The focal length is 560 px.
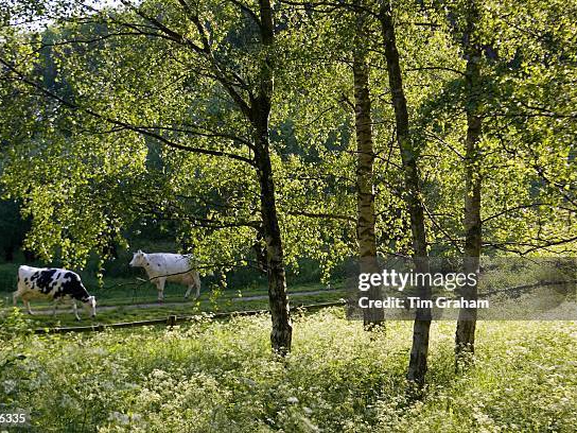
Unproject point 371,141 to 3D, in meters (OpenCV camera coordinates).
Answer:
(2.24, -2.01, 15.14)

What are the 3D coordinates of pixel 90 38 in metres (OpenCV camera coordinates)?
(-4.15, -3.73, 11.82)

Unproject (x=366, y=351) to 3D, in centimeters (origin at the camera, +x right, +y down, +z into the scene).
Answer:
(173, 300, 1251)

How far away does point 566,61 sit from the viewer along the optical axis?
355 inches

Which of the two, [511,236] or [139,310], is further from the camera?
[139,310]

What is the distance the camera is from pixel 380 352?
41.2ft

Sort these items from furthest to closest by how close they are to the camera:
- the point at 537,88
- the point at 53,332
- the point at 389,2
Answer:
the point at 53,332 → the point at 389,2 → the point at 537,88

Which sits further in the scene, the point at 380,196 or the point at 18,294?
the point at 18,294

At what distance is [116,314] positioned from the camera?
84.8 feet

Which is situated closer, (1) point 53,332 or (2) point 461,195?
(2) point 461,195

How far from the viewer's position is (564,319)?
1770 cm

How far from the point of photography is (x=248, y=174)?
13365 millimetres

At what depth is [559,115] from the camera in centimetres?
727

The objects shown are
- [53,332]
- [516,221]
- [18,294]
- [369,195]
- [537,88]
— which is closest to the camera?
[537,88]

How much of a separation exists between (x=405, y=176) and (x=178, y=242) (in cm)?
542

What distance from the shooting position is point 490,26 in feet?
32.4

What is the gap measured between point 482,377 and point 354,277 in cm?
647

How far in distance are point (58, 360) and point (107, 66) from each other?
6.06m

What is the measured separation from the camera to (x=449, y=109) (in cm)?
822

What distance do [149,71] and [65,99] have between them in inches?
72.2

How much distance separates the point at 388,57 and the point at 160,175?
5136 mm

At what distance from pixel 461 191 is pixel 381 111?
528 cm

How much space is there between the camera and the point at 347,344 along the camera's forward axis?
1299 centimetres
